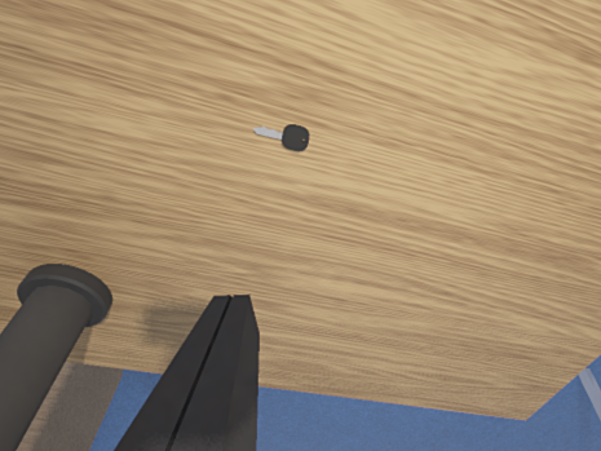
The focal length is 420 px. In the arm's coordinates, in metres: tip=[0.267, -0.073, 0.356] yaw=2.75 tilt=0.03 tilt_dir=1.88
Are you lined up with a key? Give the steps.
Key: pixel (288, 136)
Going straight down, the gripper lands at: (304, 31)
Offset right in the picture ≈ -0.022 m
Offset up in the picture ≈ -0.084 m
Picture right, in the arm's axes = (cos(yaw), sin(yaw)) = (cos(2.75), sin(2.75)) = (-0.924, 0.382)
Picture up, in the arm's axes = (-sin(yaw), cos(yaw)) = (-0.382, -0.924)
Move = offset right × picture right + offset up × picture up = -0.022 × (-0.924, 0.382) + (-0.084) × (-0.382, -0.924) = (0.052, 0.069) m
New position = tip + move = (0.267, -0.073) + (0.052, 0.069) = (0.319, -0.004) m
Distance to move = √(0.052² + 0.069²) = 0.086 m
Lined up (within 0.02 m)? 0.086 ≥ 0.02, so no
